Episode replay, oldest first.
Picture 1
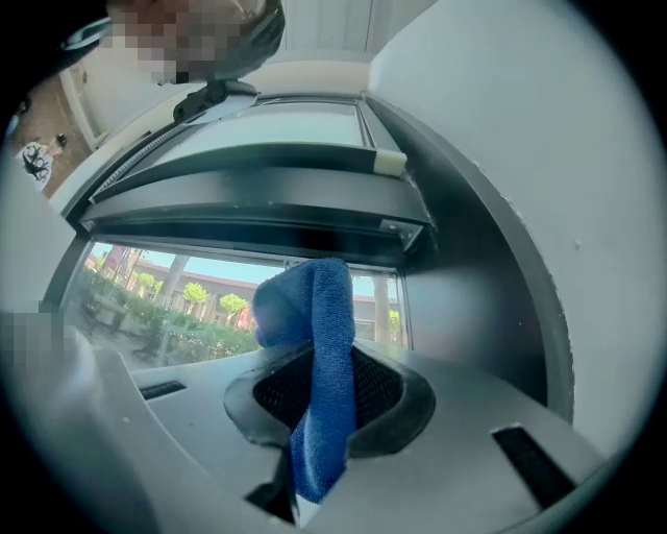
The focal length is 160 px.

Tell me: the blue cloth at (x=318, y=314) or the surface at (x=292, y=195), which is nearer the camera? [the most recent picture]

The blue cloth at (x=318, y=314) and the surface at (x=292, y=195) differ in depth, and the closer of them is the blue cloth at (x=318, y=314).

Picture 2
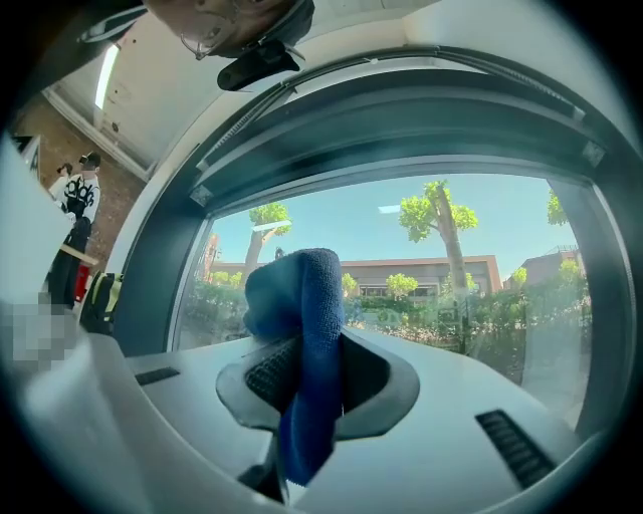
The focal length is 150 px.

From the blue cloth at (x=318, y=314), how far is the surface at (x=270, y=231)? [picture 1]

The surface at (x=270, y=231) lies at a distance from the blue cloth at (x=318, y=314) of about 0.122 metres.

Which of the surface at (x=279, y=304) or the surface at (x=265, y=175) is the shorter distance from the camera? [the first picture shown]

From the camera's viewpoint, the closer of the surface at (x=279, y=304) and the surface at (x=265, y=175) is the surface at (x=279, y=304).

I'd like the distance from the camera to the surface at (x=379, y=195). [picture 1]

The camera is separated from the surface at (x=379, y=195) by 0.131 metres.

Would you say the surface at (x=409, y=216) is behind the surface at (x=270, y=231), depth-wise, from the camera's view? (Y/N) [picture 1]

N

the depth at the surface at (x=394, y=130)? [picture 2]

By my estimate, the surface at (x=394, y=130) is 0.147 metres from the camera.

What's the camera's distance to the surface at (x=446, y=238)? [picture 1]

From the lens, the surface at (x=446, y=238) is about 0.113 metres away.

